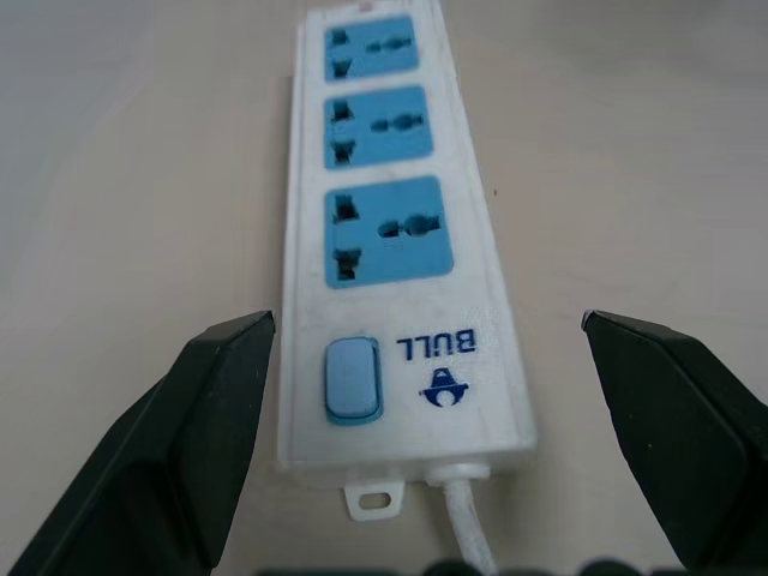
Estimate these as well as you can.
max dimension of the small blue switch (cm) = 2.0
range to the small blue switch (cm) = 11.3
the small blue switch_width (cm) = 1.3
